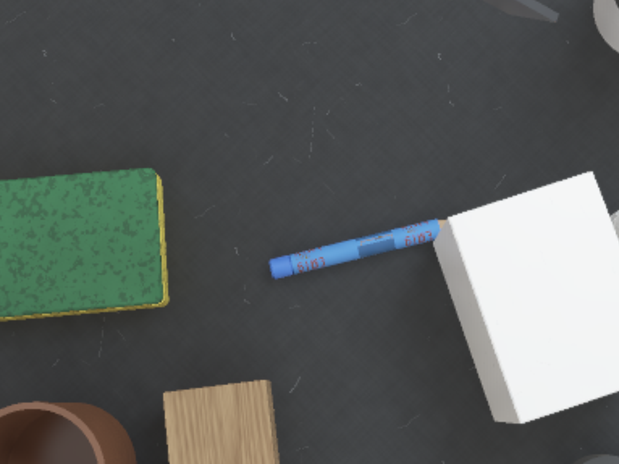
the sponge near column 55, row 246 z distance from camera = 56.4 centimetres
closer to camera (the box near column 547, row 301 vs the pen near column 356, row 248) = The box
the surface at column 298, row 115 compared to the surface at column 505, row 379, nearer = The surface at column 505, row 379
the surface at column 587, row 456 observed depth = 56.2 centimetres
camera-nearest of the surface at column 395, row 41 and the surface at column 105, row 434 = The surface at column 105, row 434
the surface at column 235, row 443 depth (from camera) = 53.2 centimetres
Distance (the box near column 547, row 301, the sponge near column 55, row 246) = 24.7 centimetres
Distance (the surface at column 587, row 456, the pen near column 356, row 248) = 15.8 centimetres
